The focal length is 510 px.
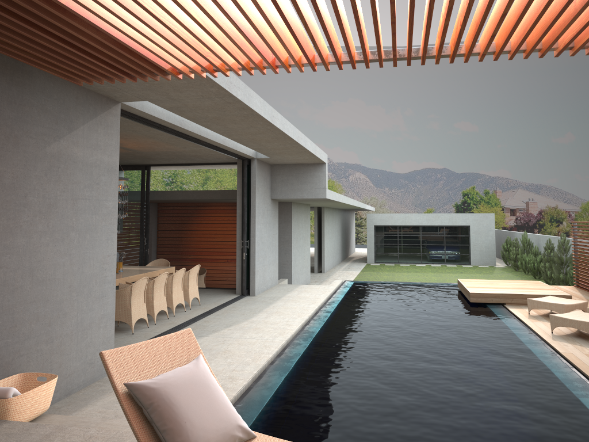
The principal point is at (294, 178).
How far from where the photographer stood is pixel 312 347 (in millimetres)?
7251

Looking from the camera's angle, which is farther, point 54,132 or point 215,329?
point 215,329

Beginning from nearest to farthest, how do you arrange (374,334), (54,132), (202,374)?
(202,374), (54,132), (374,334)

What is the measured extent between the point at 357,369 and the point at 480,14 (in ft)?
14.8

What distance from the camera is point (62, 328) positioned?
5.17 metres

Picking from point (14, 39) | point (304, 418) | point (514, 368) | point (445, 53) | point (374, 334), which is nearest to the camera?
point (14, 39)

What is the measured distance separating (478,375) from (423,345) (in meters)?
1.47

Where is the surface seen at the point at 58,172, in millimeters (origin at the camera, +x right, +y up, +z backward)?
(-2391, 60, -5161)

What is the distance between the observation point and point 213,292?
40.9ft

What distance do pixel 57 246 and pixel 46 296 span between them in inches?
19.5

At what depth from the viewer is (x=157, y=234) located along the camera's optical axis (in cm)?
1743

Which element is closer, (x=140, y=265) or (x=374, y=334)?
(x=374, y=334)

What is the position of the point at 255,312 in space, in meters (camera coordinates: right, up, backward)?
(-0.76, -2.62, -9.95)

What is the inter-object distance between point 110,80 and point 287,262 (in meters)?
12.1

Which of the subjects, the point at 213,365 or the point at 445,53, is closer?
the point at 445,53

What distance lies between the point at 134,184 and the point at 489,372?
10344 millimetres

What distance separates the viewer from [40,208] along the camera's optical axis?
4.89 metres

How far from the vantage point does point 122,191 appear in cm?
1376

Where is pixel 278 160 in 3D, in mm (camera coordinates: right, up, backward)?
(-412, 439, -12783)

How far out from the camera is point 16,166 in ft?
15.1

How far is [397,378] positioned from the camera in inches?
230

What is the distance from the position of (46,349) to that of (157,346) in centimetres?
260

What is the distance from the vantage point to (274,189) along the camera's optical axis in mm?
13564
